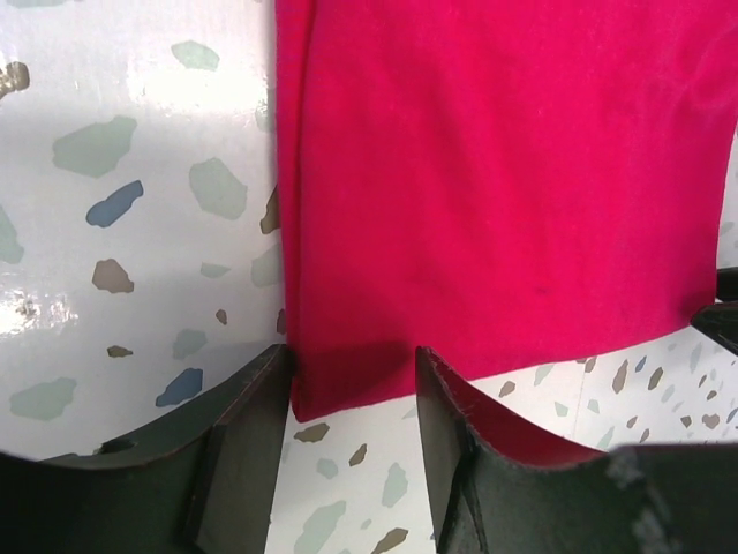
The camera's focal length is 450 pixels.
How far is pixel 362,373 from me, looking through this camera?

15.9 centimeters

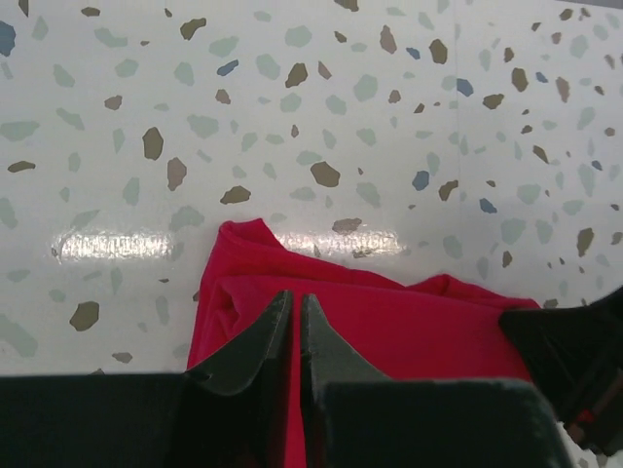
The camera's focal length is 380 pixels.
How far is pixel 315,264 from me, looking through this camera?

24.4 centimeters

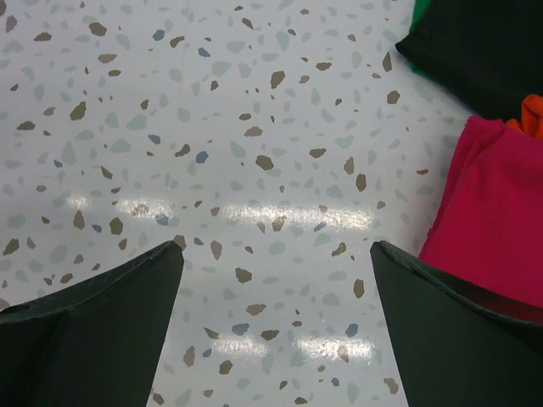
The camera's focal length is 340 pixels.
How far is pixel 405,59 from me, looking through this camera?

40.5 centimeters

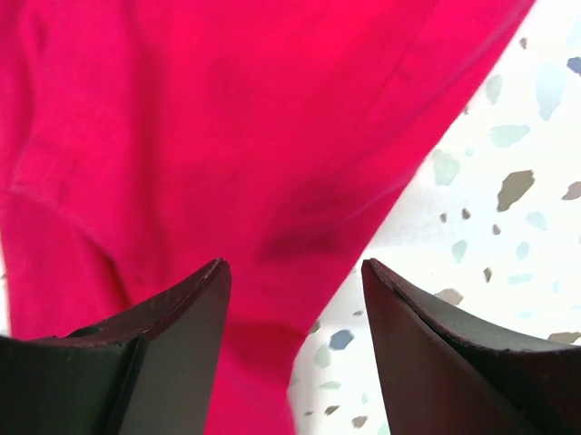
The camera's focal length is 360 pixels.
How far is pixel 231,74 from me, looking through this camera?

17.1 centimeters

